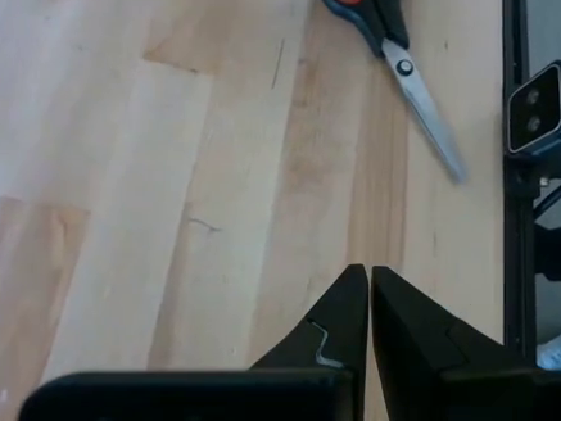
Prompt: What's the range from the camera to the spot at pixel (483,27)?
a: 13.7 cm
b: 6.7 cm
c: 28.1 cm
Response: c: 28.1 cm

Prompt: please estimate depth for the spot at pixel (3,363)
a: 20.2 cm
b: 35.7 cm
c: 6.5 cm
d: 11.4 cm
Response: a: 20.2 cm

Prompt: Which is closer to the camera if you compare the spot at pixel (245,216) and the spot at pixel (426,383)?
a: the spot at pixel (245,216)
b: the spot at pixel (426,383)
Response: b: the spot at pixel (426,383)

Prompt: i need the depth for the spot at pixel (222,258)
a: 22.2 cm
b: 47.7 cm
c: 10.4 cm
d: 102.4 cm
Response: a: 22.2 cm

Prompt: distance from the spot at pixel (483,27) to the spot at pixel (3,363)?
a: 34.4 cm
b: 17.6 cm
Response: a: 34.4 cm

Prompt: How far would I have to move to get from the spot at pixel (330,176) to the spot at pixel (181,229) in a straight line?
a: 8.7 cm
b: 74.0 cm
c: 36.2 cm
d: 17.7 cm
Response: a: 8.7 cm

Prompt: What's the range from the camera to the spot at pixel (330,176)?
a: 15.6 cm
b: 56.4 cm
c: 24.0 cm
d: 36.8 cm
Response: c: 24.0 cm

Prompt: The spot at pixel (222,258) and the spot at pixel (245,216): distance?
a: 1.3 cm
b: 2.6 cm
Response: b: 2.6 cm

